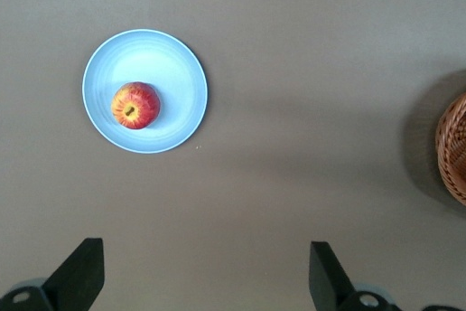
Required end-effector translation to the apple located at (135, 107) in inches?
left: 5.2 / up: 2.5 / forward: 14.4

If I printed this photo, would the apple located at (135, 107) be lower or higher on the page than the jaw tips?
higher

